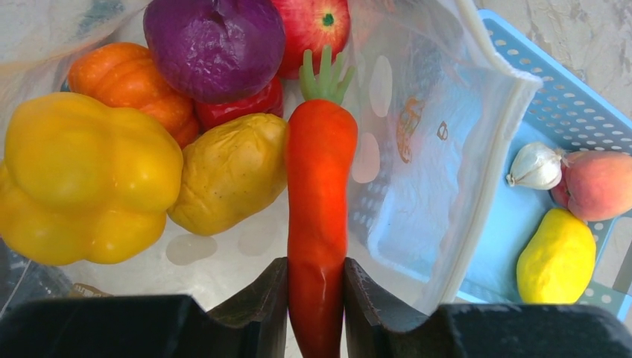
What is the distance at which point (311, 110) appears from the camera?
6.15 inches

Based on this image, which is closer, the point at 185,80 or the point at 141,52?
the point at 185,80

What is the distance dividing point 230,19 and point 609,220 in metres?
0.431

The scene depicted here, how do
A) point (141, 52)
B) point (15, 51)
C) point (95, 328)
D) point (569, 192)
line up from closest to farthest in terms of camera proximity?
point (95, 328), point (141, 52), point (15, 51), point (569, 192)

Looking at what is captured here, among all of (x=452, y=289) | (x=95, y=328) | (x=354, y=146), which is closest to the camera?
(x=95, y=328)

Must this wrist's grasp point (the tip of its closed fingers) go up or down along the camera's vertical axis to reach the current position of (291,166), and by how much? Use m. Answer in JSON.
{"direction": "up", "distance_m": 0.043}

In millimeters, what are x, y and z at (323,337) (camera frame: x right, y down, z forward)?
(1, 55, 114)

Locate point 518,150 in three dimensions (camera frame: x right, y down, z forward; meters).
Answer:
(0.222, -0.037, 0.362)

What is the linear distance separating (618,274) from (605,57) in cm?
26.0

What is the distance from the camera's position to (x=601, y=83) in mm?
396

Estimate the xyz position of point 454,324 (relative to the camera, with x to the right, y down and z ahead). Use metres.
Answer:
(0.014, 0.015, 0.035)

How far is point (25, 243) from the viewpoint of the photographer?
14.0 cm

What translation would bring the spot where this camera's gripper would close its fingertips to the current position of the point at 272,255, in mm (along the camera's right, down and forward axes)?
(-43, 31, 155)

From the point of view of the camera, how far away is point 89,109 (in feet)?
0.483

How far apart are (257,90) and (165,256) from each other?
17.8cm

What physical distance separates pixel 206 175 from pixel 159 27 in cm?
7.5

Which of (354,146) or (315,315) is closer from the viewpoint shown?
(315,315)

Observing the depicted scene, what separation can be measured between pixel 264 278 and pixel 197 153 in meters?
0.094

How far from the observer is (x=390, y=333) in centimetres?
5.0

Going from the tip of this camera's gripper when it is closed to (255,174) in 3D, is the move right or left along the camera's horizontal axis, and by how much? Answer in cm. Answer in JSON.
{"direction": "left", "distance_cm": 3.3}

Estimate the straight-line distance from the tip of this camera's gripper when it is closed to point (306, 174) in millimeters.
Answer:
40

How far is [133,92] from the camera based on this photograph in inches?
7.19

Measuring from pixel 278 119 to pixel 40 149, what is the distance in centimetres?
10.6

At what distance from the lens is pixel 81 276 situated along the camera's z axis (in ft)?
0.848

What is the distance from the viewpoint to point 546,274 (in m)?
0.330

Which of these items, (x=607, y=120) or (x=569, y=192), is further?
(x=569, y=192)

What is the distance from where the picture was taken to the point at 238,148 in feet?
0.562
